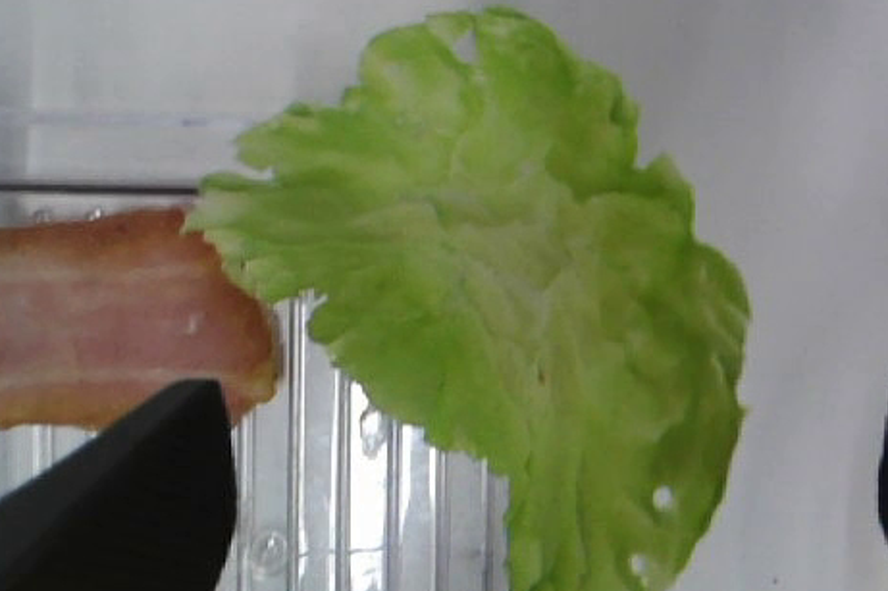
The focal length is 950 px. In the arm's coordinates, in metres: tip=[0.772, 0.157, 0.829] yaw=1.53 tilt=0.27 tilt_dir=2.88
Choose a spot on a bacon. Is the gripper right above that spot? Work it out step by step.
Bacon: at (74, 320)
Where the gripper would land: (534, 341)
Gap right in the picture ~ -0.097 m
Gap up in the picture ~ -0.007 m (measured in the arm's xy plane; from this camera angle, the point appears above the landing spot)
Picture right, in the arm's axes = (cos(yaw), sin(yaw)) = (cos(1.53), sin(1.53)) = (0.041, 0.999)
Picture up, in the arm's axes = (-sin(yaw), cos(yaw)) = (-0.999, 0.041)
Move = gap right * picture right + gap up * picture up = -0.097 * (0.041, 0.999) + (-0.007) * (-0.999, 0.041) = (0.003, -0.097) m
Target = tip + move = (0.772, 0.157) + (0.003, -0.097) = (0.775, 0.060) m
Distance to move = sqrt(0.003**2 + (-0.097)**2) = 0.097 m
Lined up (within 0.02 m)? 0.097 >= 0.02, so no
